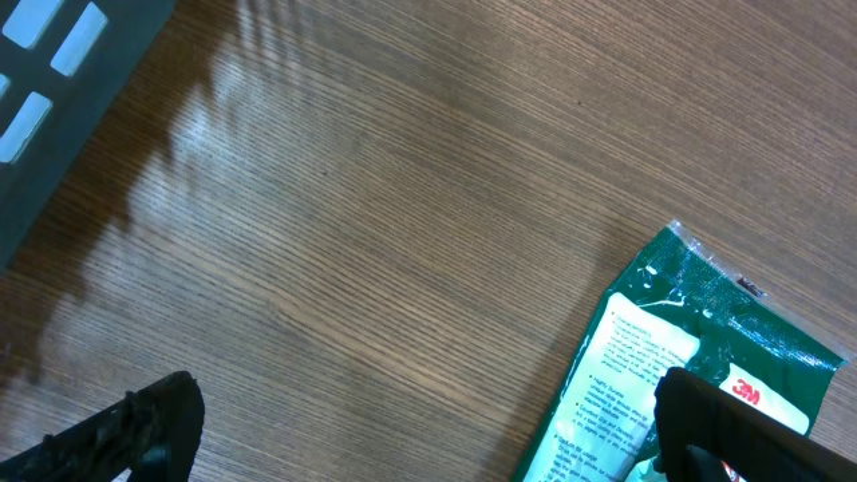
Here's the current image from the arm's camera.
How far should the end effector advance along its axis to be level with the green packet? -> about 11.5cm
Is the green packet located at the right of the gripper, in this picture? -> yes
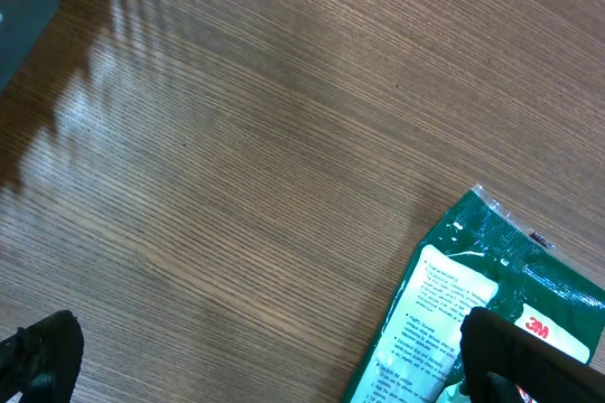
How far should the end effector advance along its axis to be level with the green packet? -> about 11.5cm
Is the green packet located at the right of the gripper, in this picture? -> yes
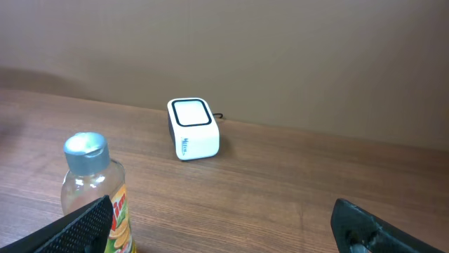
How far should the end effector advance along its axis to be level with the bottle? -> about 7.7cm
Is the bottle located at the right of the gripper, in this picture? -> no
